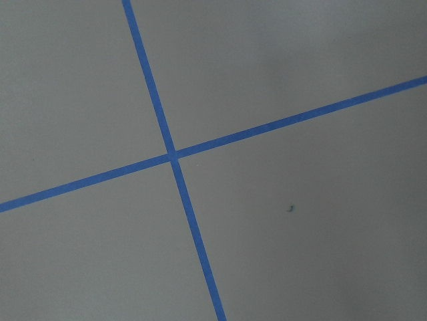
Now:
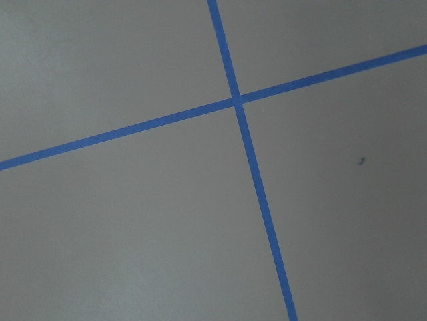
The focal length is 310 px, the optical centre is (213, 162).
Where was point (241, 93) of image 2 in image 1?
[176, 149]
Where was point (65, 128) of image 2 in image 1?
out of view
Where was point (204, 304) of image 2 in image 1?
out of view
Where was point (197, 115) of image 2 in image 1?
[134, 171]
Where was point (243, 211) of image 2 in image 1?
[183, 264]
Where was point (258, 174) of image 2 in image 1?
[196, 226]
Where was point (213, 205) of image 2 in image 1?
[152, 260]
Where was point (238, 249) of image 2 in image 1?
[180, 303]
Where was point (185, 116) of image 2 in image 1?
[122, 173]
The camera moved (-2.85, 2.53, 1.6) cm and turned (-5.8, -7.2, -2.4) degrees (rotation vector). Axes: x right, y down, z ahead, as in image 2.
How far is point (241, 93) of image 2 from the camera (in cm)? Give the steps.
Same point in image 1: (176, 149)
Lens distortion: small
Without the rotation = (176, 149) rotated by (5.8, 7.2, 2.4) degrees = (216, 117)
Disparity in x = 216 − 241 = -25 px
Pixels from centre = 216 − 213 = 3 px
Depth = (focal length × move right − pixels from centre × move ahead) / disparity = (310 × (-2.85) − 3 × 1.6) / (-25) = (-883.5 − 4.8) / (-25) = -888.3 / (-25) = 35.5 cm
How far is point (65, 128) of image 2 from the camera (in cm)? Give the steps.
Same point in image 1: out of view, so can't triangulate
Depth ≈ 38.4 cm
